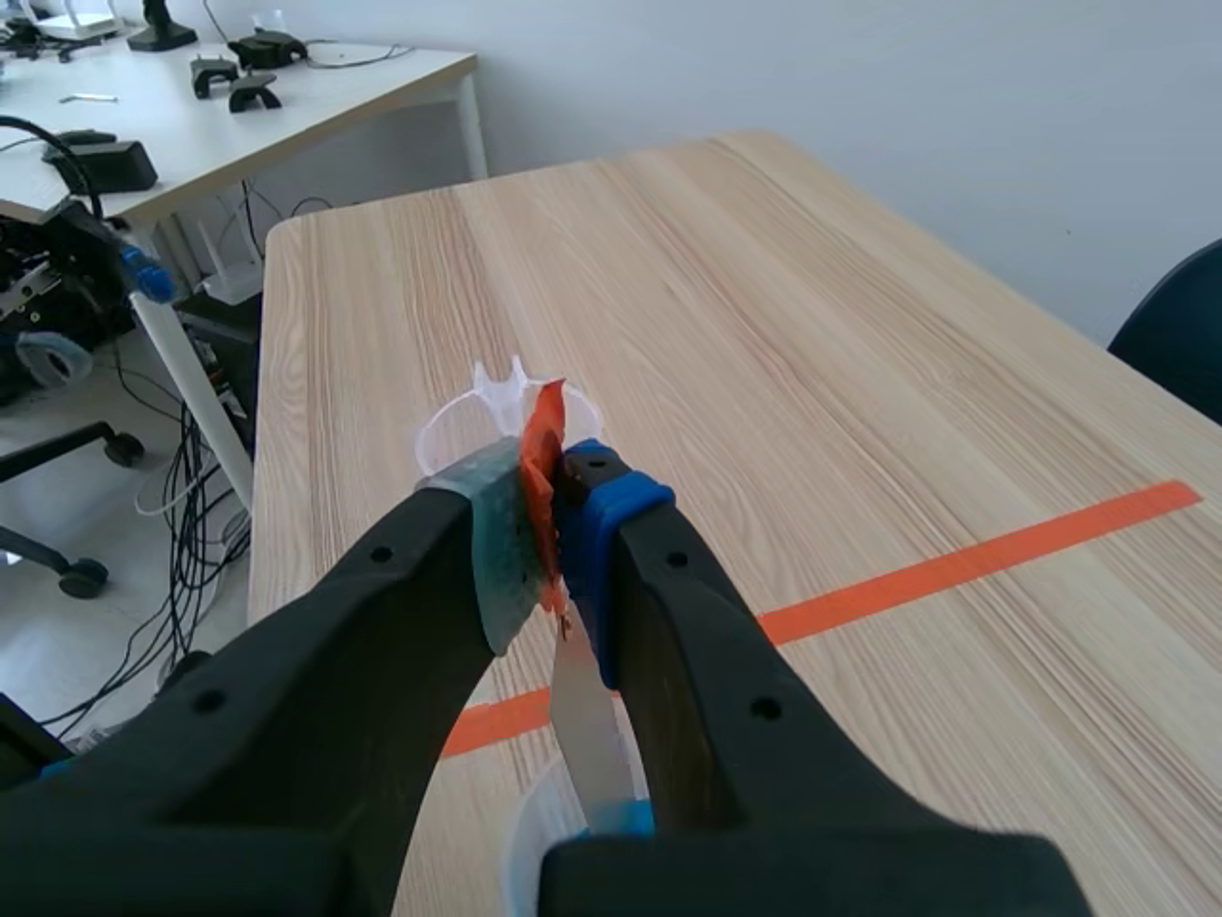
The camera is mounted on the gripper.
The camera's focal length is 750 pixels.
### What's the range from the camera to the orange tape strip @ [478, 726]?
~36cm

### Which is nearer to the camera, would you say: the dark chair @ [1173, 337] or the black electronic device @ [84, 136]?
the dark chair

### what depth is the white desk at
~102cm

